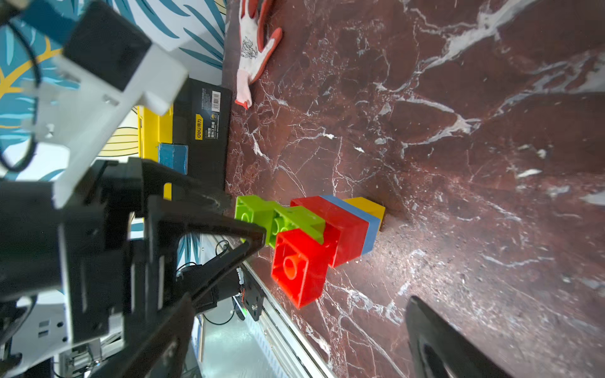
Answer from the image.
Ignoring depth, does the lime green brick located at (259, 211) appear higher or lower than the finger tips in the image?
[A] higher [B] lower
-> A
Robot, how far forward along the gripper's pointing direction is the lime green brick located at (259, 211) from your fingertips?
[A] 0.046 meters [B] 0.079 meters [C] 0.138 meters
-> B
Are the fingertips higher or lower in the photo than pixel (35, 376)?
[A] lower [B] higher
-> B
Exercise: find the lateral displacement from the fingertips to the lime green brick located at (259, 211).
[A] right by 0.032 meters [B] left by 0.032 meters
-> B
